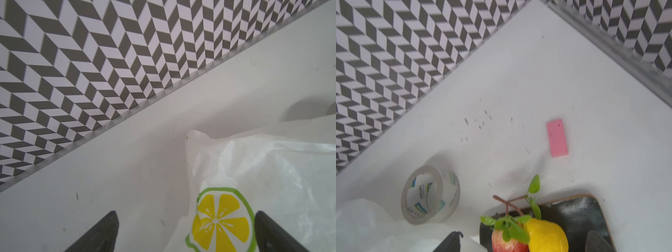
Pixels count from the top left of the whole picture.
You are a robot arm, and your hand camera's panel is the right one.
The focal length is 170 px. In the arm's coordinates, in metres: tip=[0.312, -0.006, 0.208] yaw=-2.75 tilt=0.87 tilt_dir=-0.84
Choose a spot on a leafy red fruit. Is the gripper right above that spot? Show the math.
Leafy red fruit: pixel (510, 251)
Spot straight below the gripper: (551, 216)
Error right in the picture ≈ -0.052 m
Error up in the picture ≈ -0.039 m
Picture right, in the arm's axes = (cos(yaw), sin(yaw)) = (cos(-2.75), sin(-2.75)) = (-0.924, -0.382)
Picture up, in the arm's axes = (-sin(yaw), cos(yaw)) = (0.382, -0.924)
Move = error right × picture right + error up × picture up = -0.052 × (-0.924, -0.382) + (-0.039) × (0.382, -0.924) = (0.033, 0.056) m
New position = tip + move = (0.312, -0.006) + (0.033, 0.056) = (0.345, 0.050) m
Length of the move = √(0.033² + 0.056²) = 0.065 m
Lined up (within 0.02 m)? 0.065 ≥ 0.02, so no
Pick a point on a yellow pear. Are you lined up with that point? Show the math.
Yellow pear: pixel (546, 245)
Spot straight below the gripper: (551, 216)
Error right in the picture ≈ -0.002 m
Error up in the picture ≈ -0.028 m
Picture right, in the arm's axes = (cos(yaw), sin(yaw)) = (cos(-2.75), sin(-2.75)) = (-0.924, -0.382)
Picture up, in the arm's axes = (-sin(yaw), cos(yaw)) = (0.382, -0.924)
Move = error right × picture right + error up × picture up = -0.002 × (-0.924, -0.382) + (-0.028) × (0.382, -0.924) = (-0.009, 0.027) m
New position = tip + move = (0.312, -0.006) + (-0.009, 0.027) = (0.303, 0.021) m
Length of the move = √((-0.009)² + 0.027²) = 0.028 m
Lined up (within 0.02 m)? 0.028 ≥ 0.02, so no
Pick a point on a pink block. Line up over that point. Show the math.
Pink block: pixel (557, 137)
Spot straight below the gripper: (551, 216)
Error right in the picture ≈ 0.021 m
Error up in the picture ≈ 0.119 m
Picture right, in the arm's axes = (cos(yaw), sin(yaw)) = (cos(-2.75), sin(-2.75)) = (-0.924, -0.382)
Picture up, in the arm's axes = (-sin(yaw), cos(yaw)) = (0.382, -0.924)
Move = error right × picture right + error up × picture up = 0.021 × (-0.924, -0.382) + 0.119 × (0.382, -0.924) = (0.026, -0.118) m
New position = tip + move = (0.312, -0.006) + (0.026, -0.118) = (0.338, -0.124) m
Length of the move = √(0.026² + (-0.118)²) = 0.121 m
Already lined up (within 0.02 m)? 0.121 ≥ 0.02, so no
